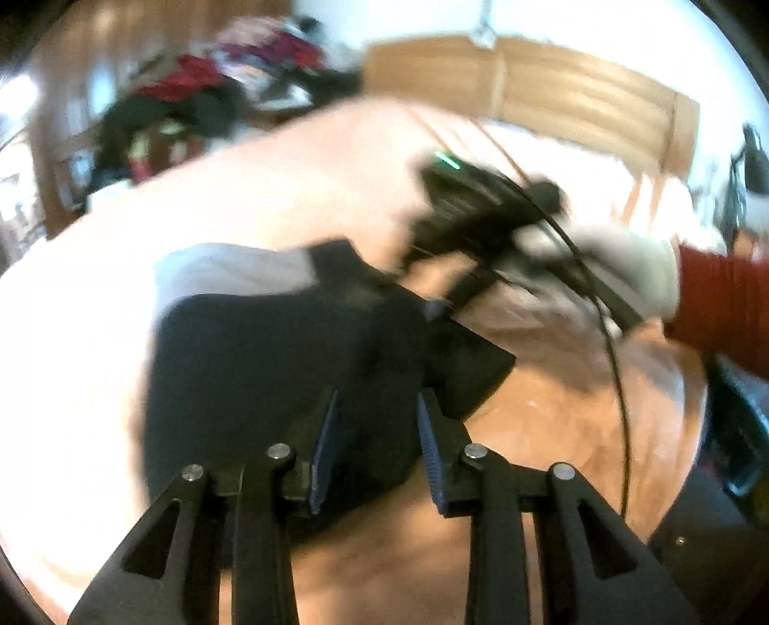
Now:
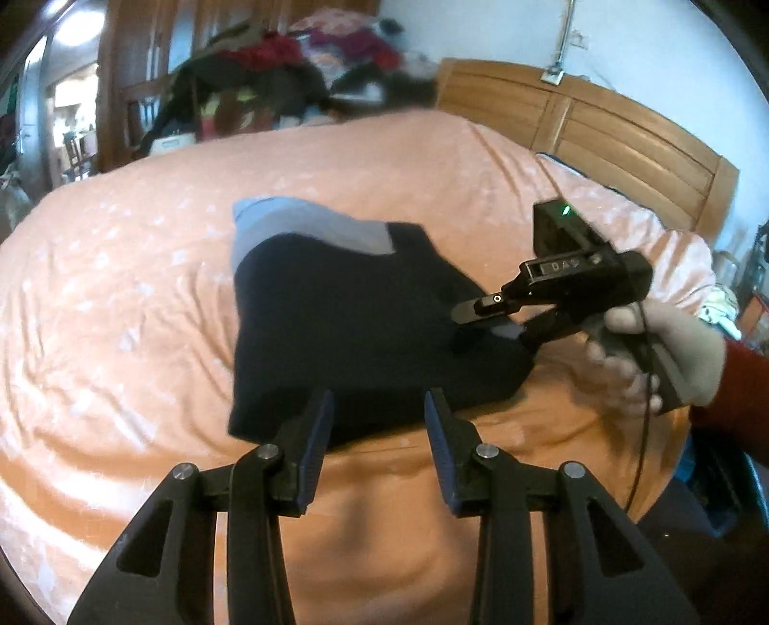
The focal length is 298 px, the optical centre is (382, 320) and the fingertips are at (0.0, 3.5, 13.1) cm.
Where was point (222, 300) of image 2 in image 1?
[141, 382]
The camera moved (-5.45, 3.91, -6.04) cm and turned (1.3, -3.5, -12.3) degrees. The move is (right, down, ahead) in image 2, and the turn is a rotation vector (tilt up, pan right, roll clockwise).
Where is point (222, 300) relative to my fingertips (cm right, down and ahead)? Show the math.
Same point in image 1: (141, 382)
Lens distortion: too large to triangulate
Estimated depth ≈ 29.5 cm
Right of the camera ≈ -17.7 cm
Down from the camera ≈ -2.2 cm
Offset = (right, down, depth) − fingertips = (-17.7, -2.2, 29.5) − (0.0, 3.5, 13.1) = (-17.7, -5.7, 16.4) cm
If I closed now, would that point be between the fingertips? no
